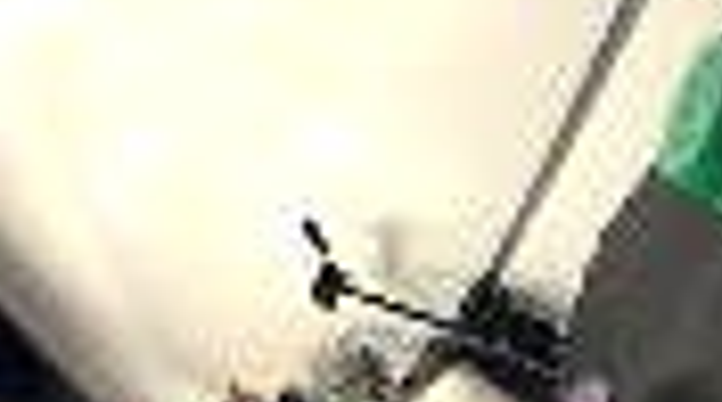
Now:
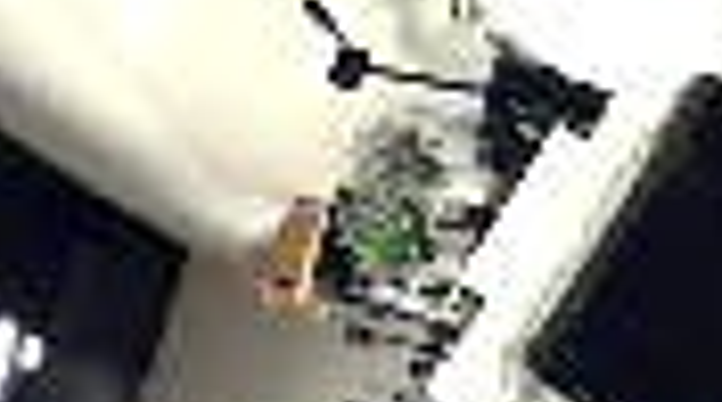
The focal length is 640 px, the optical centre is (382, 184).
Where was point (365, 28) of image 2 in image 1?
[354, 253]
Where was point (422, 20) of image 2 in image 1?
[408, 252]
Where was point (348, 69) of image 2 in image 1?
[327, 286]
